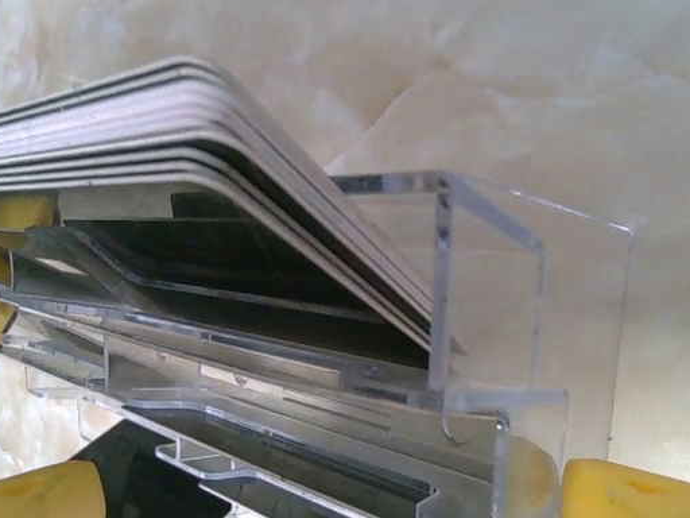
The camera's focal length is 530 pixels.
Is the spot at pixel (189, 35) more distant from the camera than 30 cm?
No.
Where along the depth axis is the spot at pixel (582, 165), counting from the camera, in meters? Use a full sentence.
In camera coordinates, the spot at pixel (582, 165) has a depth of 0.134 m.
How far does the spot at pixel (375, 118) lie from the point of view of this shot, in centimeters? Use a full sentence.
From the lens, the spot at pixel (375, 118) is about 17.0 cm away.
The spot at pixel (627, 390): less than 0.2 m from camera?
Yes.
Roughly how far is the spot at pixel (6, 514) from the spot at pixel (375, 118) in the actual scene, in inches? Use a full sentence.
The segment joining the spot at pixel (6, 514) and the spot at pixel (375, 118) has a length of 5.5 in.
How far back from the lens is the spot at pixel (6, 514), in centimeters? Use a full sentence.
From the viewpoint of this photo, the spot at pixel (6, 514) is 6.8 cm away.
